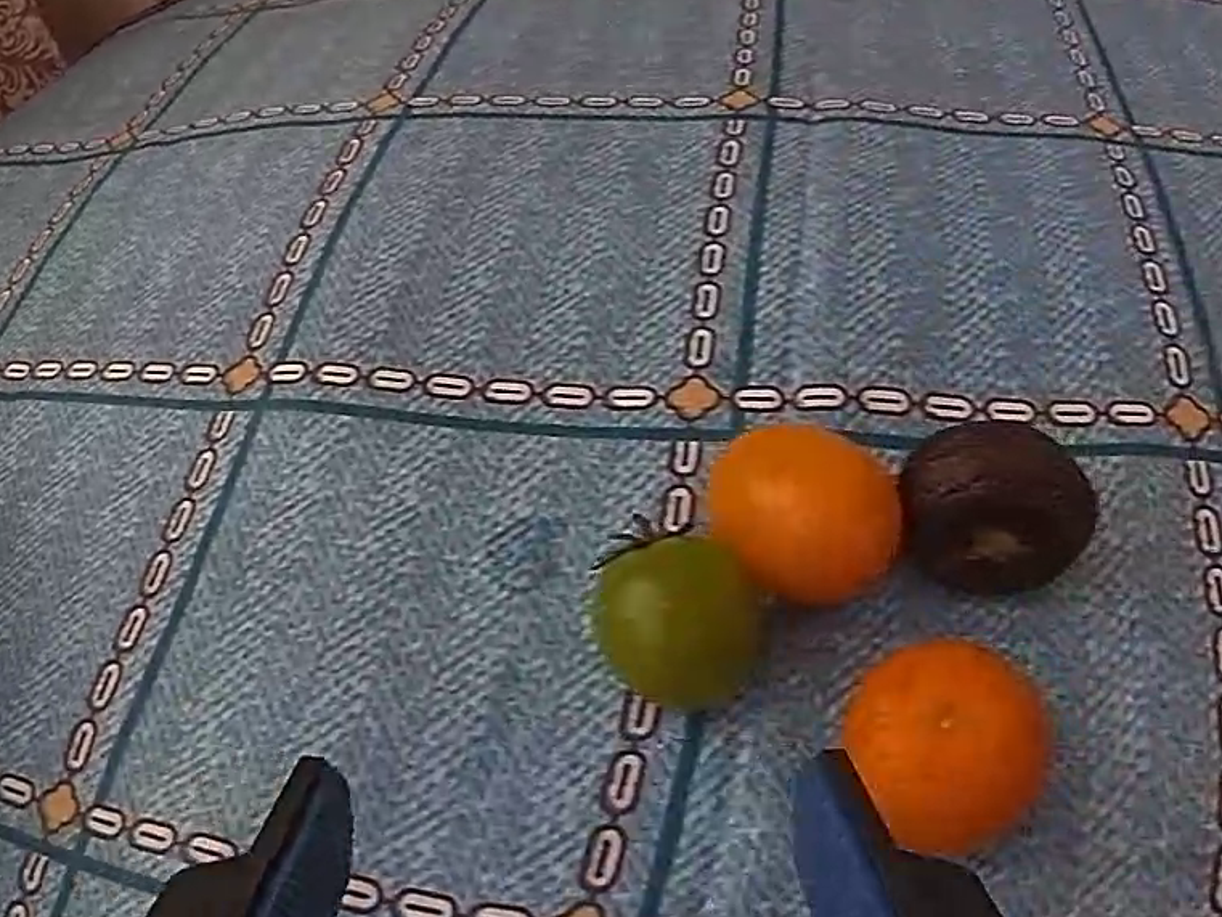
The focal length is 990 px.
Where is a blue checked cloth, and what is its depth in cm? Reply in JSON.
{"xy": [246, 408], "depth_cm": 26.2}
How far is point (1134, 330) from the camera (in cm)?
22.7
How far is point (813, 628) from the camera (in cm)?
20.3
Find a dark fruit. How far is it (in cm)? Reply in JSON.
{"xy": [996, 501], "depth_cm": 18.0}
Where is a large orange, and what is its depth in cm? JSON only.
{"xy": [943, 734], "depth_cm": 15.6}
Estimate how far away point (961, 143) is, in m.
0.28
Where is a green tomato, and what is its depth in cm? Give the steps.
Location: (675, 611)
Edges: (591, 622), (761, 622)
Size in the image = 761 - 591 = 170 px
True size ≈ 3.2 cm
Depth = focal length × true size / size in the image = 990 × 3.2 / 170 = 18.6 cm
